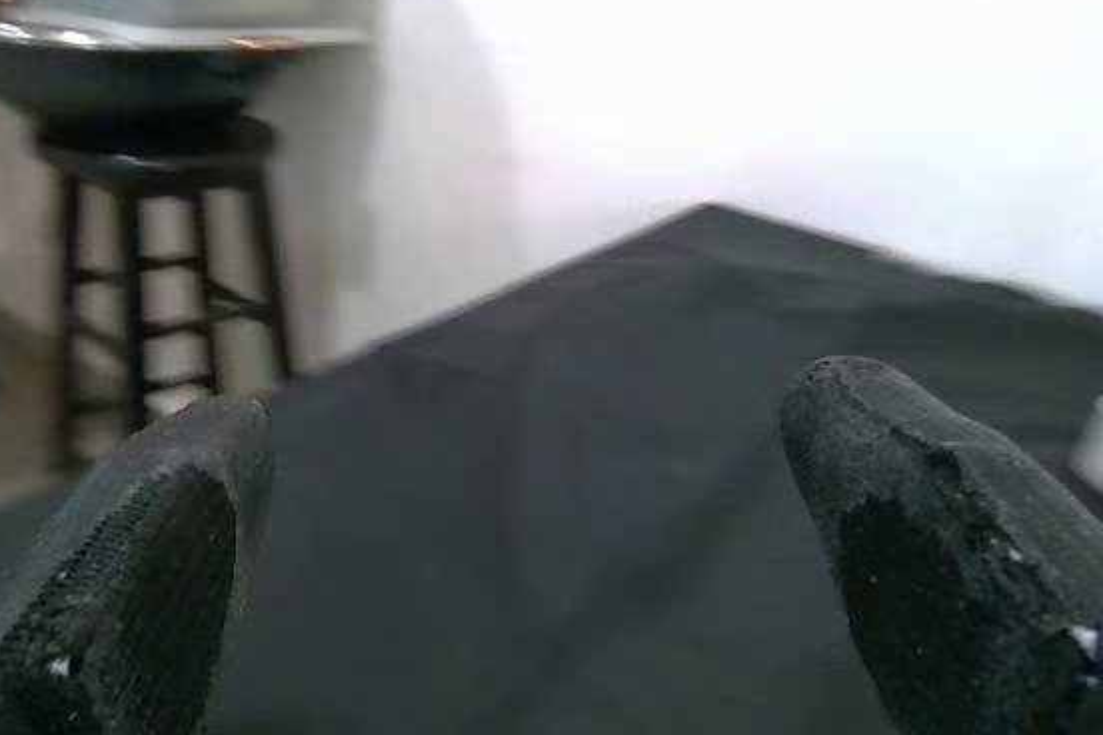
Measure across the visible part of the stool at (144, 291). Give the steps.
Real size ≈ 29.3 cm
Edge pixels: (59, 296), (281, 283)
Size in the image = √((281 - 59)² + (296 - 283)²) = 222 px
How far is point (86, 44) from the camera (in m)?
0.796
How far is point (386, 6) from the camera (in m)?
0.975
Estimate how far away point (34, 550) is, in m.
0.066
